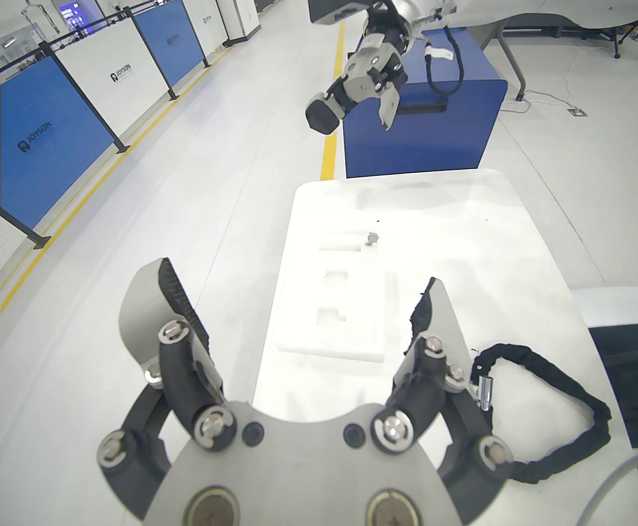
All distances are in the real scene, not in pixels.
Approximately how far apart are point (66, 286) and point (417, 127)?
7.456 ft

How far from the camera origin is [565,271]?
3.469 ft

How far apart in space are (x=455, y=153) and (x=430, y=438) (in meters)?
0.732

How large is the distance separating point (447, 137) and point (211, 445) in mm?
842

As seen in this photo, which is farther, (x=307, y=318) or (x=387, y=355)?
(x=307, y=318)

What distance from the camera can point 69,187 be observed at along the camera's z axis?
2.284 metres

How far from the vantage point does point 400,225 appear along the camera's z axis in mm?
598

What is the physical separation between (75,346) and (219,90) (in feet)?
11.782

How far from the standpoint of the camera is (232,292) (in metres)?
1.306

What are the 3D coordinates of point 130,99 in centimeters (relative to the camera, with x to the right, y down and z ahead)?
(-223.4, -214.1, 286.3)

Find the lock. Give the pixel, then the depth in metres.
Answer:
(549, 373), 0.345 metres

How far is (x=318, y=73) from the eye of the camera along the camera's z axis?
2.954 meters

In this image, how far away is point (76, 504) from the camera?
819mm

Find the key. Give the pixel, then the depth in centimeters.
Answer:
(371, 240), 53.7 centimeters

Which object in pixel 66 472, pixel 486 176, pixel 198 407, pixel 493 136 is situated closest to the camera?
pixel 198 407

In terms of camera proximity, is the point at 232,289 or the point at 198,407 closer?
the point at 198,407

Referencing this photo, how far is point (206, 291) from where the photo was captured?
52.81 inches

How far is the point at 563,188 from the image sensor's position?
51.66 inches

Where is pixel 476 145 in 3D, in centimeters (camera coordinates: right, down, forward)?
(49.0, -34.9, 65.6)
